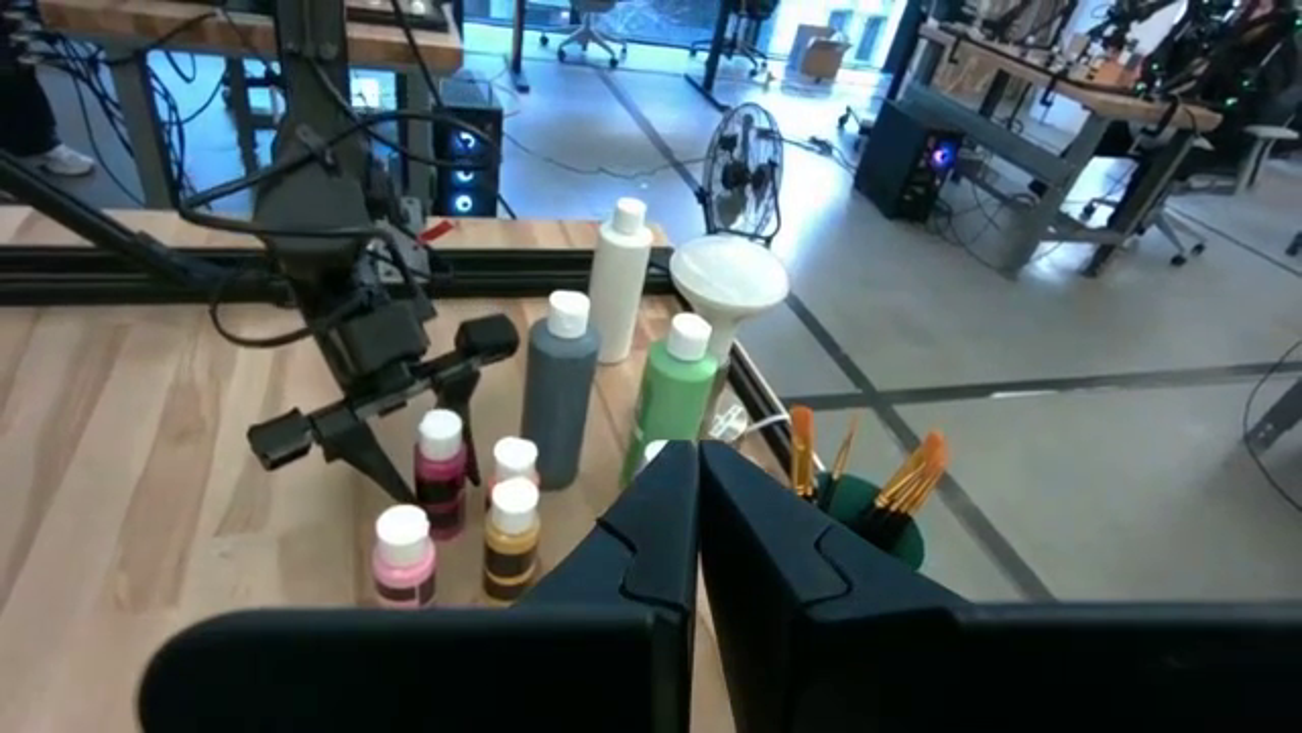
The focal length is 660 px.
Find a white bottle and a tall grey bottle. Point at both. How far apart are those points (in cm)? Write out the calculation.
White bottle: at (621, 257), depth ≈ 58.9 cm
Tall grey bottle: at (562, 334), depth ≈ 44.5 cm
Gap across the image ≈ 8.2 cm
Depth gap = 58.9 - 44.5 = 14.4 cm
Distance = √(gap across the image² + depth gap²) = √(8.2² + 14.4²) = 16.6 cm
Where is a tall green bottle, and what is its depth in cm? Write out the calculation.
Pixel: (676, 377)
Edges: (638, 394), (704, 409)
Apparent size = √((704 - 638)² + (409 - 394)²) = 68 px
True size ≈ 4.7 cm
Distance = focal length · true size / apparent size = 660 · 4.7 / 68 = 45.6 cm
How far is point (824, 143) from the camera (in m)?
4.125
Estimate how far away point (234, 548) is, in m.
0.432
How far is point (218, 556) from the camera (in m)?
0.426
